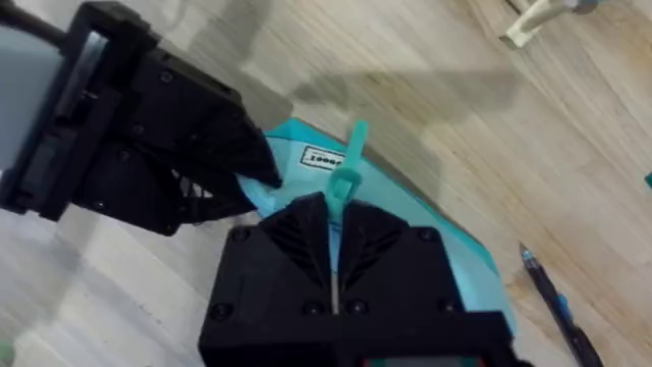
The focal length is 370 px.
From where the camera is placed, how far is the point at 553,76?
28.9 centimetres

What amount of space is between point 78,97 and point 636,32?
0.368m

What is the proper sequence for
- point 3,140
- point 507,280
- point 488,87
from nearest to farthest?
point 3,140, point 488,87, point 507,280

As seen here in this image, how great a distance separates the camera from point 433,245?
141 millimetres

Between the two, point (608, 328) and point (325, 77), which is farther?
point (608, 328)

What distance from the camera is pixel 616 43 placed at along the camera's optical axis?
11.16 inches

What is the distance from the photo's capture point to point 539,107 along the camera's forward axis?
293 mm

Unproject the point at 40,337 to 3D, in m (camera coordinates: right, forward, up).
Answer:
(-0.267, 0.342, -0.147)

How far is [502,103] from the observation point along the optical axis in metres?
0.294

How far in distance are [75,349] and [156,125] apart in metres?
0.285

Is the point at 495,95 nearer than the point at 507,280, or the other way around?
the point at 495,95

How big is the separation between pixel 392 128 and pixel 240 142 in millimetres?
138

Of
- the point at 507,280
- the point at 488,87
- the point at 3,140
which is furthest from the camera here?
the point at 507,280

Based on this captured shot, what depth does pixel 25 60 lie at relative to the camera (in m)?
0.144

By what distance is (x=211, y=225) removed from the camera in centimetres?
31.9

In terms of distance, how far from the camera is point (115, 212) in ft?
0.634

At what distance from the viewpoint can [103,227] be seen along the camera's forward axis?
323 mm

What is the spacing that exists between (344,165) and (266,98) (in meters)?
0.120

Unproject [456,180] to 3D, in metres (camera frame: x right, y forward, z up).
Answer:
(0.103, 0.305, -0.002)

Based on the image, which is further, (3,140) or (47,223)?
(47,223)

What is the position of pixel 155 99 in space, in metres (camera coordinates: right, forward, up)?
(-0.084, 0.178, 0.038)

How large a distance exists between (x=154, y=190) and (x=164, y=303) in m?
0.183

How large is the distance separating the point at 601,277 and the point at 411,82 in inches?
9.05
